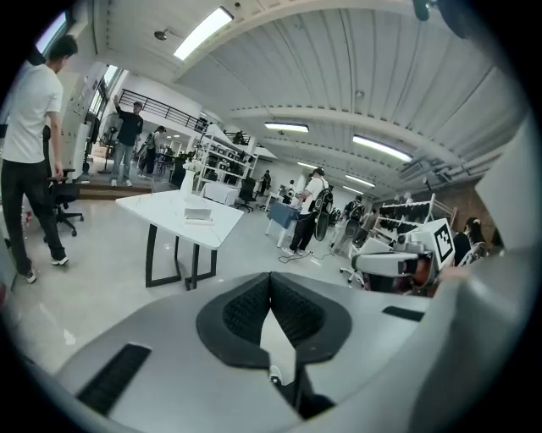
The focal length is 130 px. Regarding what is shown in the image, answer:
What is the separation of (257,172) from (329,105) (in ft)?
13.224

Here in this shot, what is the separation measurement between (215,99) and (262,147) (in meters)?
2.820

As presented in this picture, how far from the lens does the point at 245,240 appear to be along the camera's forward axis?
227.9 cm

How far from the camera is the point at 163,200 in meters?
0.755

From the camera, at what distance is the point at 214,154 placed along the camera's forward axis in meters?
3.255

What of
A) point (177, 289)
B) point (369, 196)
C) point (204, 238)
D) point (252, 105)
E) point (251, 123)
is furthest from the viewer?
point (369, 196)

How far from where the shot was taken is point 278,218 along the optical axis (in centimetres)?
245.8

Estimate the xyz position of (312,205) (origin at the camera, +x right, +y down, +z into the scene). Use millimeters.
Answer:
(759, -118, 2122)

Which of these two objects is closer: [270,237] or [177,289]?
[177,289]

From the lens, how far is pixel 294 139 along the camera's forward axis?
4.186m

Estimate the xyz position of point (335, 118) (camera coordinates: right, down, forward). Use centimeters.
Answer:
(131.4, -184.9, 199.6)

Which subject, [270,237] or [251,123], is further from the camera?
[251,123]

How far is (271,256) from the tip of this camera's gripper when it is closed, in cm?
207.1

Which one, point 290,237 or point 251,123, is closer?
point 290,237

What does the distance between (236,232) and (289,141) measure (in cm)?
389.6

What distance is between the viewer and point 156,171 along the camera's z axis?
3.522m

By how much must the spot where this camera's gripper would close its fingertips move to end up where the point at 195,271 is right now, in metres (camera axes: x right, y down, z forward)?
(-0.494, 0.339, 0.621)

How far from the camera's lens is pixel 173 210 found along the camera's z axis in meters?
0.684

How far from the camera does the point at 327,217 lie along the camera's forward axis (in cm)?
211.0

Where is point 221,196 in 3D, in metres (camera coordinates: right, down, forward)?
(-1.055, -0.361, 2.737)

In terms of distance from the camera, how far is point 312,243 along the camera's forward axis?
327.4cm

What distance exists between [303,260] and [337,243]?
58.88 inches

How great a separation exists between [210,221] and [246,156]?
4.087 meters

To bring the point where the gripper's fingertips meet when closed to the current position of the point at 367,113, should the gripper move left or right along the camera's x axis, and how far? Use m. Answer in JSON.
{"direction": "right", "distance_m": 1.804}

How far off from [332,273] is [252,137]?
16.542 ft

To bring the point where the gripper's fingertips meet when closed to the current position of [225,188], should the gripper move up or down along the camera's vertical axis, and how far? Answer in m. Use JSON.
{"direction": "up", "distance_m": 0.624}

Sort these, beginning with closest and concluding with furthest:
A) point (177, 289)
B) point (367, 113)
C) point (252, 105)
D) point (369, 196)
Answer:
point (177, 289) → point (367, 113) → point (252, 105) → point (369, 196)
